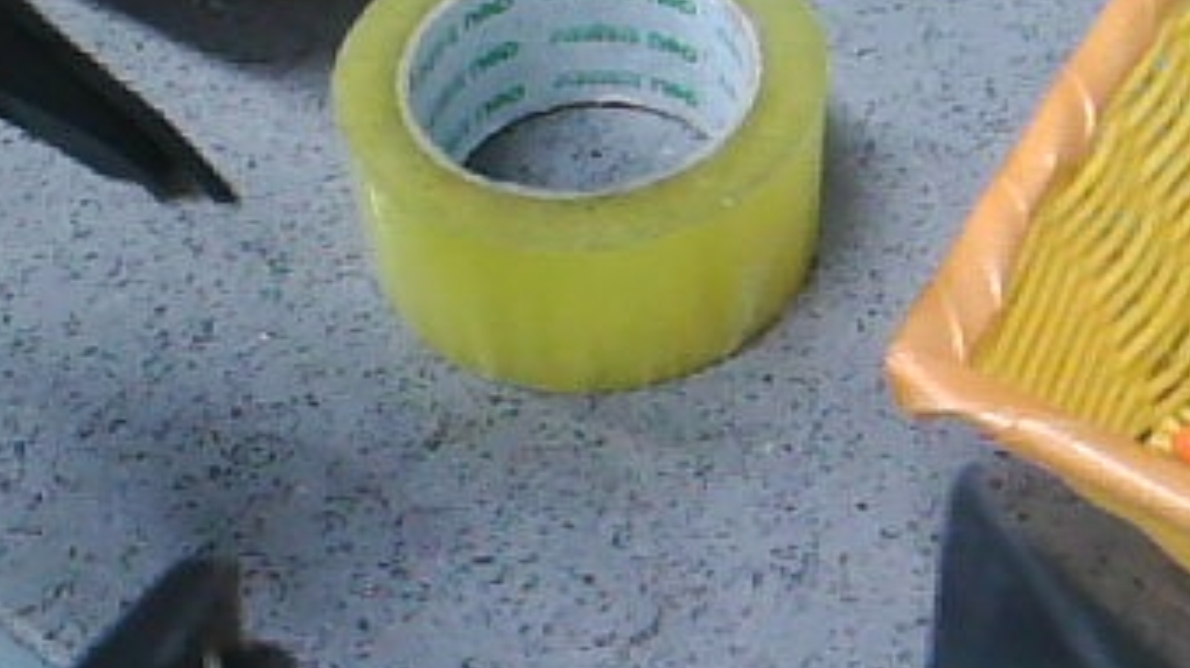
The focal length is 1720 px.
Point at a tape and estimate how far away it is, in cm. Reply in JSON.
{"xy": [617, 288], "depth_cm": 35.5}
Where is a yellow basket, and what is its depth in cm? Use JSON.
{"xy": [1146, 281], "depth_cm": 34.6}
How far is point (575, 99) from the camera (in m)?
0.443
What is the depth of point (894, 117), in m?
0.434
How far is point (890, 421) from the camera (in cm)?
36.9
